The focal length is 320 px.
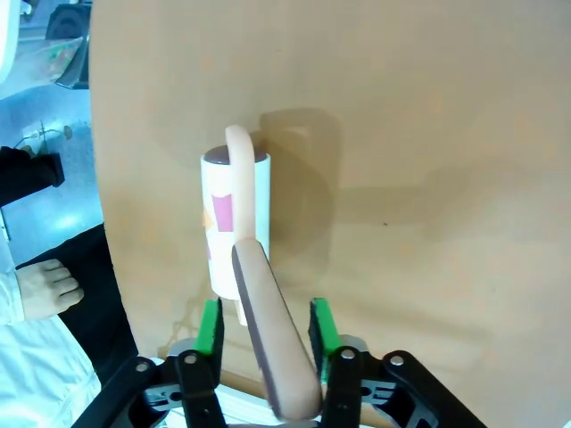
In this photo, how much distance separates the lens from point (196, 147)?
0.231m

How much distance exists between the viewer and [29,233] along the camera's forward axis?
4.859 feet

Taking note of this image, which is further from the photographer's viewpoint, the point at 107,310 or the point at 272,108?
the point at 107,310

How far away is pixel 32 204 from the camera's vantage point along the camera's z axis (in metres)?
1.391

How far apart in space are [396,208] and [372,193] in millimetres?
18

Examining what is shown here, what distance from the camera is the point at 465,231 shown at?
184 mm

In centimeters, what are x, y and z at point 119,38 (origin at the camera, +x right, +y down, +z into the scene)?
(-13.9, -15.1, 21.3)

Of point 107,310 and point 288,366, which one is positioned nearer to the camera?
point 288,366

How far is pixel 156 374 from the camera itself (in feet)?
0.313

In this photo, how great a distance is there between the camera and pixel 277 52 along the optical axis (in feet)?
0.595

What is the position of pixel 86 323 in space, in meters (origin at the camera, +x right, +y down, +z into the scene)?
(-0.347, 0.178, 0.466)

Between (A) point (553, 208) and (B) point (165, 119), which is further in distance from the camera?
(B) point (165, 119)

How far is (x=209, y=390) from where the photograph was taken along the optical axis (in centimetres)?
8.7

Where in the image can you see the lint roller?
(235,224)

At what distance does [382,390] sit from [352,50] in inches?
6.74

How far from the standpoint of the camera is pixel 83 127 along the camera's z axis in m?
1.106

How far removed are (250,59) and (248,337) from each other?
9.68 inches

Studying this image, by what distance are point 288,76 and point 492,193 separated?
0.145 meters
